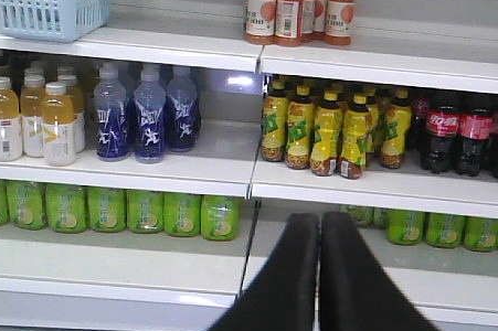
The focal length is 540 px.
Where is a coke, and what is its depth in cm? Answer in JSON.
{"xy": [445, 105], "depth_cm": 134.8}
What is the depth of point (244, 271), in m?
1.36
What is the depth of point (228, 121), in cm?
158.2
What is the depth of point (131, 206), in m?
1.44
